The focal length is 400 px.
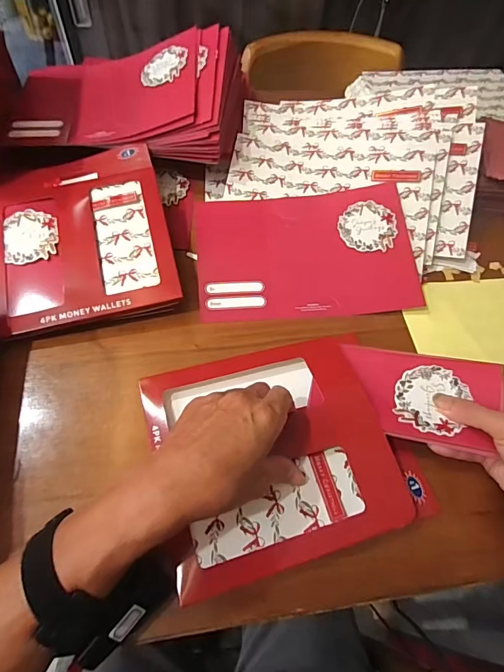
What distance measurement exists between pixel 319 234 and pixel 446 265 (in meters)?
0.164

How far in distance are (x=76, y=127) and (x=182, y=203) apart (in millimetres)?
162

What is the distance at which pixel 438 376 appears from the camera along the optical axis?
39.2 centimetres

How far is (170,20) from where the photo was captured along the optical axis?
1.052 metres

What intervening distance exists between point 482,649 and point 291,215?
1.052m

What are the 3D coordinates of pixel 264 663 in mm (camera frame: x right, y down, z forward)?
(15, 418, 514)

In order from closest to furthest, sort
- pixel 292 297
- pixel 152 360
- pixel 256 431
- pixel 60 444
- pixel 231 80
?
pixel 256 431, pixel 60 444, pixel 152 360, pixel 292 297, pixel 231 80

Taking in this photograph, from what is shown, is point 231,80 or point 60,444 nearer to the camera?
point 60,444

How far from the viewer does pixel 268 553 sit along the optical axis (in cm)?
32.4

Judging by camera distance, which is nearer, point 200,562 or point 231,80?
point 200,562

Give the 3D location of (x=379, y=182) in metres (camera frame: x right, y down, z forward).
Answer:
(0.163, -0.196, 0.513)

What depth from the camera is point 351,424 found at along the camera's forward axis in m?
0.371

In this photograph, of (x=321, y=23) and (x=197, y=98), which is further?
(x=321, y=23)

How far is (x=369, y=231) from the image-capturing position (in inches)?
19.35

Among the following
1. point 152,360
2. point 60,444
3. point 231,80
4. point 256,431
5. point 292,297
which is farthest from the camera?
point 231,80

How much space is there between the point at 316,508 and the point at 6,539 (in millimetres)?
257

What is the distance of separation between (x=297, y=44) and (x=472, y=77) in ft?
1.257

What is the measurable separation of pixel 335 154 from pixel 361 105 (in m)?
0.087

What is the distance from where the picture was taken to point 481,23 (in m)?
1.145

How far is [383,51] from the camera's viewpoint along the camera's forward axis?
869 millimetres

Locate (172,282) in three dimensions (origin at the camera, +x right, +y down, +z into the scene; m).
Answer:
(-0.083, -0.056, 0.422)

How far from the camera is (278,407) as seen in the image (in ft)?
1.033

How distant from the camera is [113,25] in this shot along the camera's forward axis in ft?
3.446
